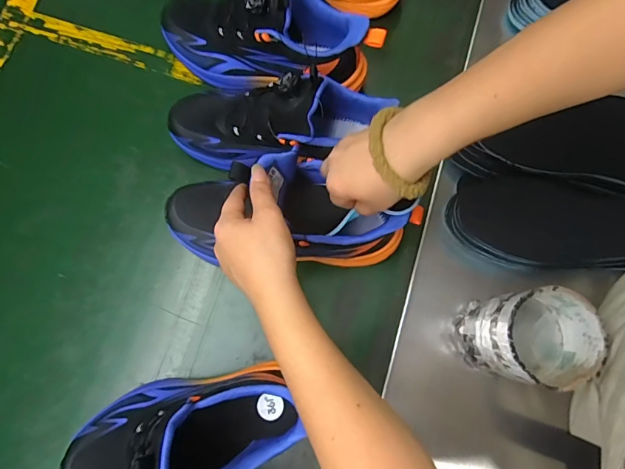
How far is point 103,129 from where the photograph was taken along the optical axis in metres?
0.531

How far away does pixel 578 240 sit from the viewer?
18.00 inches

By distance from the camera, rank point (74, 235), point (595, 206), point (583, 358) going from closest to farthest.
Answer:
point (583, 358), point (595, 206), point (74, 235)

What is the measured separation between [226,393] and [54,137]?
395mm

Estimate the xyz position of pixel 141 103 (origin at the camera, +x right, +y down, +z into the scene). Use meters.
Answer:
(-0.221, -0.169, 0.545)

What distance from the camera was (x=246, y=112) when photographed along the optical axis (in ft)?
1.493

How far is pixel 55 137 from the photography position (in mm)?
529

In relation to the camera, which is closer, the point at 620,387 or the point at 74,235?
the point at 620,387

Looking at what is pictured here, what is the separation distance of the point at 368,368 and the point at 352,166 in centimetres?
25.0

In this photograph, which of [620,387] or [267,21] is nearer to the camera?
[620,387]

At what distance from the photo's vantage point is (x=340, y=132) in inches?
20.09

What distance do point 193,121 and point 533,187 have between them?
1.257 feet

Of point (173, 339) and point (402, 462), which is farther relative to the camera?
point (173, 339)

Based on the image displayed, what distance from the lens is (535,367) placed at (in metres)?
0.383

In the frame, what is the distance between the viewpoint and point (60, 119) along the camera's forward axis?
0.533m

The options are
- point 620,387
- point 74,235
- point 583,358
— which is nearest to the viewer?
point 620,387

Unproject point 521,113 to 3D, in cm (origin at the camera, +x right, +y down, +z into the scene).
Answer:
(13.3, -7.7, 26.8)

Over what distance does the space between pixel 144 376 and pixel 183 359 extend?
0.150 feet

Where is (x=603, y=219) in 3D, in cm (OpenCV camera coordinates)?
(30.7, -1.6, 44.4)

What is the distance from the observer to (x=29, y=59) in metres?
0.551

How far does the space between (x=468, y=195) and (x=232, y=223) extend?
11.34 inches

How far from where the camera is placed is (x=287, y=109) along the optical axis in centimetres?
41.5

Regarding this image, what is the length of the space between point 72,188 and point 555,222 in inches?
22.33
